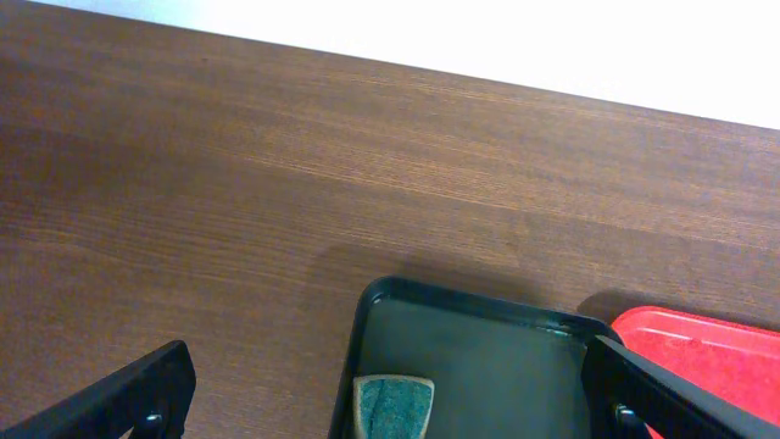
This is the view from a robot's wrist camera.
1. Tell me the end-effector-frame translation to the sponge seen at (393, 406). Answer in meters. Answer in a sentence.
The fingertips will meet the sponge seen at (393, 406) after a gripper-frame move of 0.002 meters right, 0.151 meters down and 0.107 meters forward.
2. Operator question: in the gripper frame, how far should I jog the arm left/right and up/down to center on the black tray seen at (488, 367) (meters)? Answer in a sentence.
To center the black tray seen at (488, 367) on the tool axis, the gripper moves 0.073 meters right and 0.157 meters down.
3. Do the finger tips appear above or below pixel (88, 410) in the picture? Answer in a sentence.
The finger tips appear above pixel (88, 410) in the picture.
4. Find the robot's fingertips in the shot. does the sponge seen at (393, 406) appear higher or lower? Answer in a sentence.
In the shot, the sponge seen at (393, 406) appears lower than the robot's fingertips.
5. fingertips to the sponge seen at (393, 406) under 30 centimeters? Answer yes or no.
Yes.
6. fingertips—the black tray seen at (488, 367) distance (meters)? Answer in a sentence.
The black tray seen at (488, 367) sits 0.226 meters from the gripper's fingertips.
